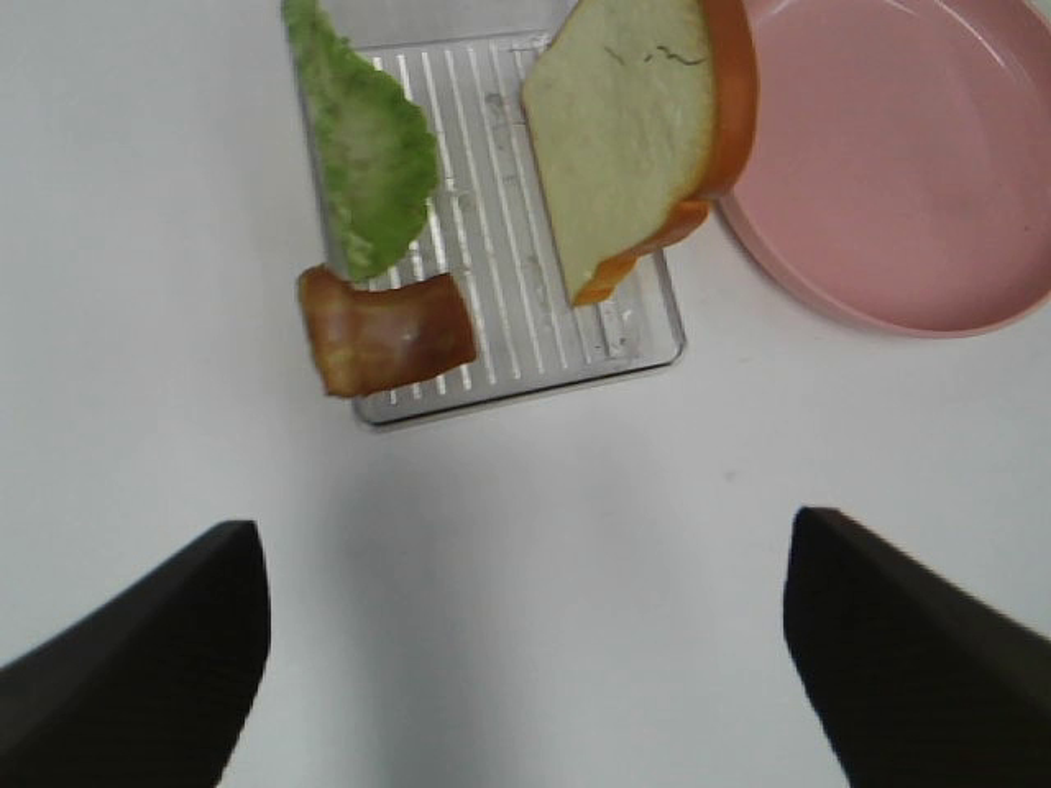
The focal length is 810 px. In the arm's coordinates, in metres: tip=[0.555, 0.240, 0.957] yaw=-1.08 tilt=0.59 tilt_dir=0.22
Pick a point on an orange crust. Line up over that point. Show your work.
Orange crust: at (731, 45)
Where the gripper would land: (413, 538)
Gap right in the picture ≈ 0.082 m
Gap up in the picture ≈ 0.153 m
Picture right, in the arm's axes = (cos(yaw), sin(yaw)) = (cos(-1.08), sin(-1.08)) = (0.471, -0.882)
Picture up, in the arm's axes = (-sin(yaw), cos(yaw)) = (0.882, 0.471)
Move = gap right × picture right + gap up × picture up = 0.082 × (0.471, -0.882) + 0.153 × (0.882, 0.471) = (0.174, 0.000) m
New position = tip + move = (0.555, 0.240) + (0.174, 0.000) = (0.729, 0.240) m
Length of the move = √(0.174² + 0.000²) = 0.174 m
Lined up already (within 0.02 m)? 0.174 ≥ 0.02, so no
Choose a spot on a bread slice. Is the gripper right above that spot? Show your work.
Bread slice: at (641, 99)
Where the gripper would land: (413, 538)
Gap right in the picture ≈ 0.069 m
Gap up in the picture ≈ 0.156 m
Picture right, in the arm's axes = (cos(yaw), sin(yaw)) = (cos(-1.08), sin(-1.08)) = (0.471, -0.882)
Picture up, in the arm's axes = (-sin(yaw), cos(yaw)) = (0.882, 0.471)
Move = gap right × picture right + gap up × picture up = 0.069 × (0.471, -0.882) + 0.156 × (0.882, 0.471) = (0.170, 0.013) m
New position = tip + move = (0.555, 0.240) + (0.170, 0.013) = (0.725, 0.253) m
Length of the move = √(0.170² + 0.013²) = 0.170 m
Lined up (within 0.02 m)? 0.170 ≥ 0.02, so no
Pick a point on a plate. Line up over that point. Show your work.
Plate: at (892, 196)
Where the gripper would land: (413, 538)
Gap right in the picture ≈ 0.233 m
Gap up in the picture ≈ 0.171 m
Picture right, in the arm's axes = (cos(yaw), sin(yaw)) = (cos(-1.08), sin(-1.08)) = (0.471, -0.882)
Picture up, in the arm's axes = (-sin(yaw), cos(yaw)) = (0.882, 0.471)
Move = gap right × picture right + gap up × picture up = 0.233 × (0.471, -0.882) + 0.171 × (0.882, 0.471) = (0.261, -0.125) m
New position = tip + move = (0.555, 0.240) + (0.261, -0.125) = (0.816, 0.115) m
Length of the move = √(0.261² + (-0.125)²) = 0.289 m
Lined up already (within 0.02 m)? 0.289 ≥ 0.02, so no
